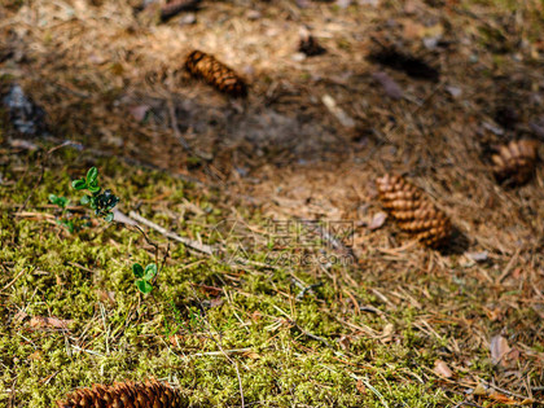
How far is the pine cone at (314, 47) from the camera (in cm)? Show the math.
Endpoints: (298, 50), (326, 50)
Real span ≈ 3.6 cm
Apparent span = 326 - 298 = 28 px
Focal length ≈ 1450 px
Distance from the camera = focal length · real span / apparent span = 1450 · 3.6 / 28 = 186.4 cm
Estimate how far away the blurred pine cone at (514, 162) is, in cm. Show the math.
Endpoints: (515, 140), (515, 186)
Real span ≈ 5.2 cm
Apparent span = 186 - 140 = 46 px
Distance from the camera = focal length · real span / apparent span = 1450 · 5.2 / 46 = 163.9 cm
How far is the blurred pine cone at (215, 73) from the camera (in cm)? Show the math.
Endpoints: (185, 57), (247, 91)
Real span ≈ 8.0 cm
Apparent span = √((247 - 185)² + (91 - 57)²) = 71 px
Distance from the camera = focal length · real span / apparent span = 1450 · 8.0 / 71 = 163.4 cm
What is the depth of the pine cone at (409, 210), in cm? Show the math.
Endpoints: (378, 177), (444, 244)
Real span ≈ 9.8 cm
Apparent span = √((444 - 378)² + (244 - 177)²) = 94 px
Distance from the camera = focal length · real span / apparent span = 1450 · 9.8 / 94 = 151.2 cm
